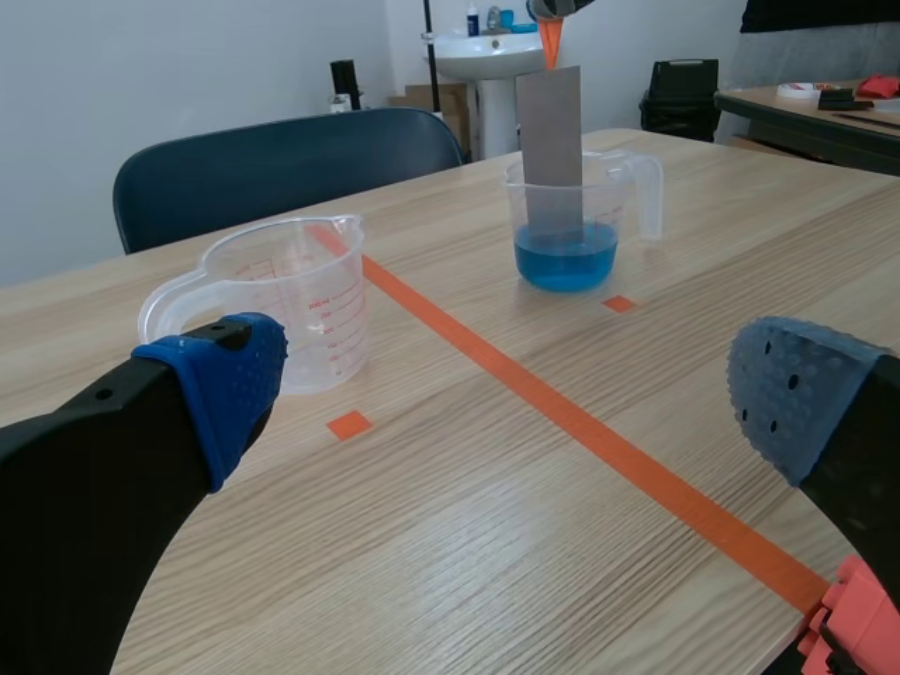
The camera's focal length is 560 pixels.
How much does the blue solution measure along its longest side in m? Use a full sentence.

Based on the photo, the length of the blue solution is estimated at 0.074m.

